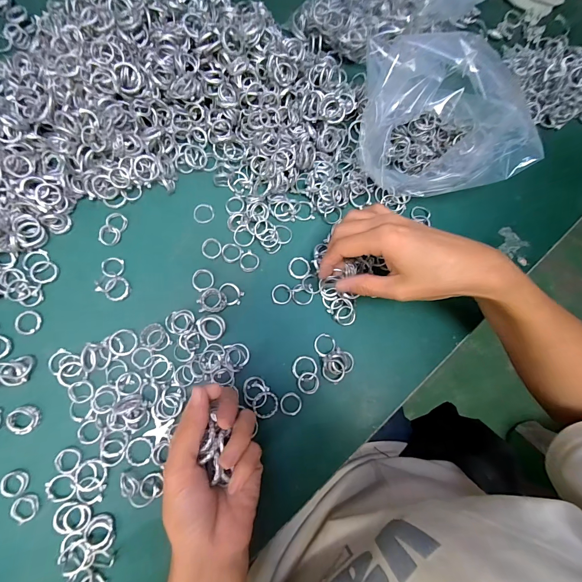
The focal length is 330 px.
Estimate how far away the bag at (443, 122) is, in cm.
31.9
